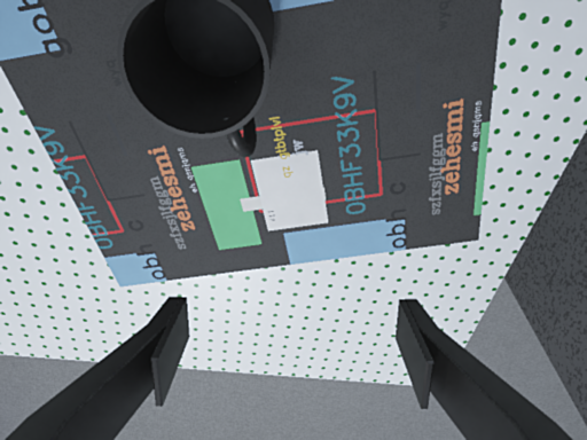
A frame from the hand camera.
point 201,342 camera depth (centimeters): 55.8
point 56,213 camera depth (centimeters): 44.3
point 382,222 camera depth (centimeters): 45.2
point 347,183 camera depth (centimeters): 42.5
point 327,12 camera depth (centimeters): 33.7
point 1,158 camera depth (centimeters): 40.7
